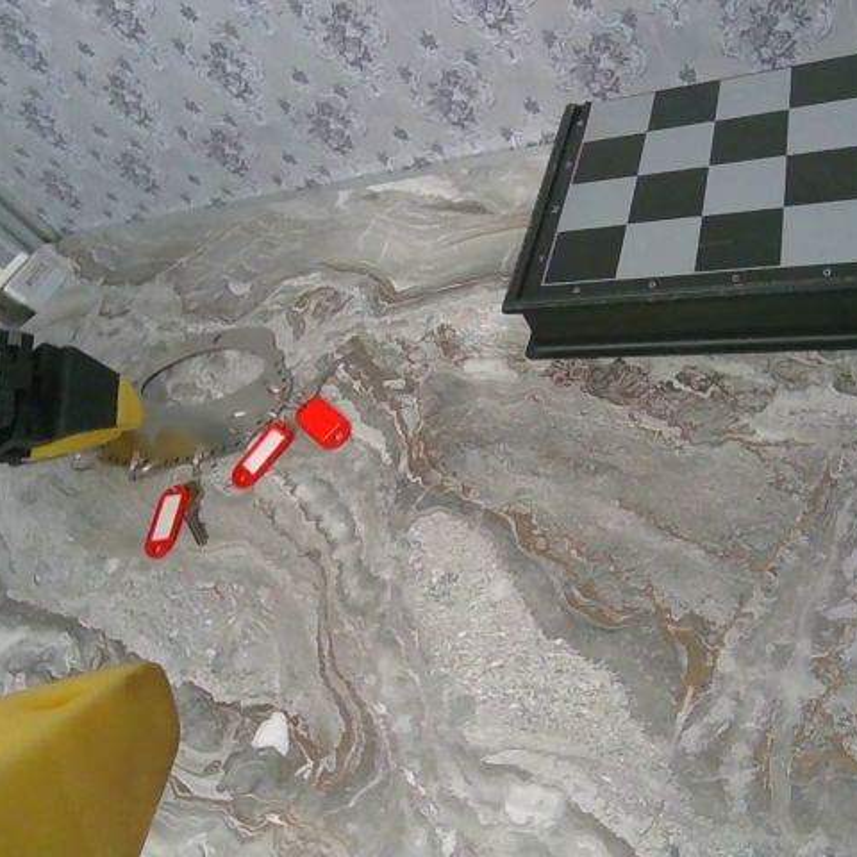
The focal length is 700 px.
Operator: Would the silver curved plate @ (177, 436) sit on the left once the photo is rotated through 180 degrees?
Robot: No
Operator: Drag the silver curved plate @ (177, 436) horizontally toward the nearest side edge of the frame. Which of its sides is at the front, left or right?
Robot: Left
